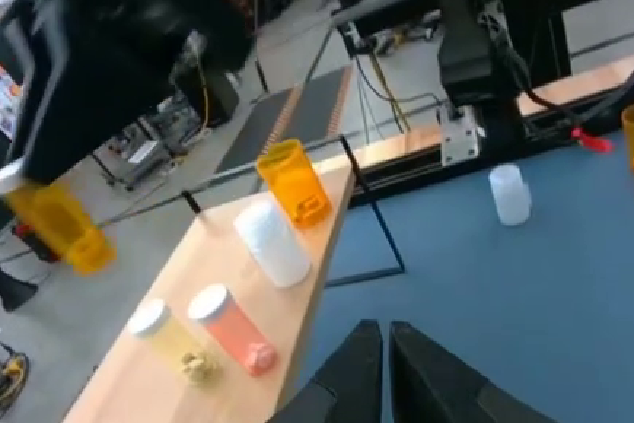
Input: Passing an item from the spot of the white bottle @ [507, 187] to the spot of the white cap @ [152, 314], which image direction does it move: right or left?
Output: left
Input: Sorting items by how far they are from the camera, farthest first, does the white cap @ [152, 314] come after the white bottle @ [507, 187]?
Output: yes
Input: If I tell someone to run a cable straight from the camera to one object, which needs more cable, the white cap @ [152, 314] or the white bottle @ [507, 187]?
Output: the white bottle
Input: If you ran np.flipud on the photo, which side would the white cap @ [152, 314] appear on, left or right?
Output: left
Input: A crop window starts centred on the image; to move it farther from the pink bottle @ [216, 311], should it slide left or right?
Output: right
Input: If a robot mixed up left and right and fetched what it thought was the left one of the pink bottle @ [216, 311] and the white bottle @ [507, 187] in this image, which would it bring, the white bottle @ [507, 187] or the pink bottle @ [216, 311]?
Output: the white bottle
